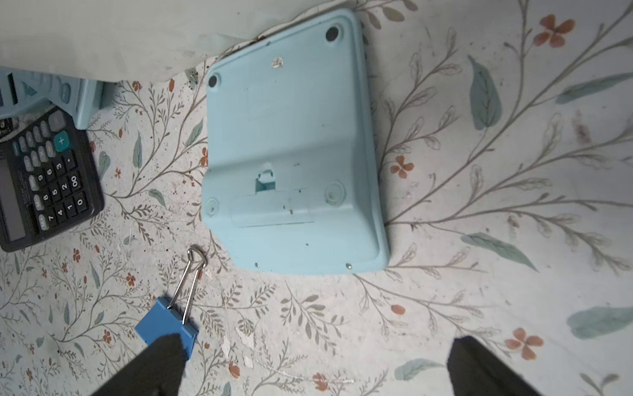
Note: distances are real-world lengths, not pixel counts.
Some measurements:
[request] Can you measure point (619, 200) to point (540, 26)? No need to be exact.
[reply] 3 in.
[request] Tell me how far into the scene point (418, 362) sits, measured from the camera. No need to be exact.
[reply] 7 in.
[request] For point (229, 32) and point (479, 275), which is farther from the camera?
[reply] Point (229, 32).
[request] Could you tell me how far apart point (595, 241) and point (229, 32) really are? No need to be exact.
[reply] 9 in.
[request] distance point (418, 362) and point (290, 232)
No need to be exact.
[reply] 4 in.
